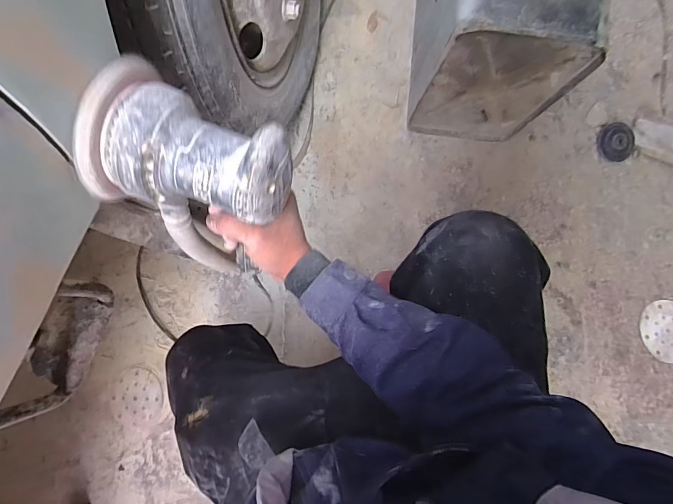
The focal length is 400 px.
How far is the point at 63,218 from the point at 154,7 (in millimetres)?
244

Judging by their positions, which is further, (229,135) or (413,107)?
(413,107)

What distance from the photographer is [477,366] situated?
38.5 centimetres

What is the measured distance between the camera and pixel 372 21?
103.8 centimetres

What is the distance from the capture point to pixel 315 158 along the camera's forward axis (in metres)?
0.976

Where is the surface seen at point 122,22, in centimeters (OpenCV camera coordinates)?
(-23.2, -24.7, 43.4)

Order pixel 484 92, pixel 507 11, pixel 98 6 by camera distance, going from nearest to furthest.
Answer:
pixel 98 6 → pixel 507 11 → pixel 484 92

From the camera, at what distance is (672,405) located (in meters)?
0.893

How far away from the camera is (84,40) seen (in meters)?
0.317

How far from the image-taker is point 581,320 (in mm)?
934

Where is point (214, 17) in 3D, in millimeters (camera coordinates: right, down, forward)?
(-154, -294, 506)

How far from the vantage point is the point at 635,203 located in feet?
3.239

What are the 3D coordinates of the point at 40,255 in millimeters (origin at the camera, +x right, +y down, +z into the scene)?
(-276, 4, 363)

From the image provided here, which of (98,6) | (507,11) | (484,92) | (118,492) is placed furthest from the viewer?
(118,492)

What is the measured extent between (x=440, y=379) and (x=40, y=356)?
0.562 meters

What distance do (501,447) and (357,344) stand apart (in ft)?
0.577

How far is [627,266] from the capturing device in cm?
94.7

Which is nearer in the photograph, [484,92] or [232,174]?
[232,174]

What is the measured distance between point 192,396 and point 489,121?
85.1 centimetres

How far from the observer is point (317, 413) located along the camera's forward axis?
1.714 feet

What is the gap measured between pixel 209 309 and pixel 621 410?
0.990 meters

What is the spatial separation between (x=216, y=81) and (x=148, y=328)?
0.673 meters

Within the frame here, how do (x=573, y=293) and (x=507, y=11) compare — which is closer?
(x=507, y=11)
